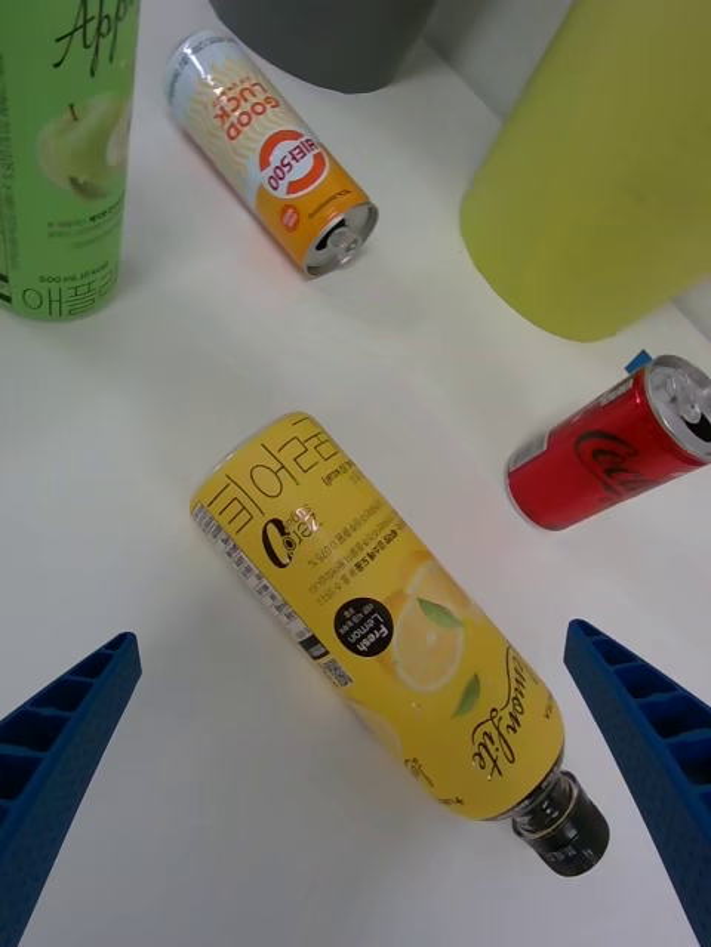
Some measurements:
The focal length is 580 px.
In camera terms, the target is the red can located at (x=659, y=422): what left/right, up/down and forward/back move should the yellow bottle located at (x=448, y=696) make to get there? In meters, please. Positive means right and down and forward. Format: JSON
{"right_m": 0.095, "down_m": -0.099, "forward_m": 0.039}
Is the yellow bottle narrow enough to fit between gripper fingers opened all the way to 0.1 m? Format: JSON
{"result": true}
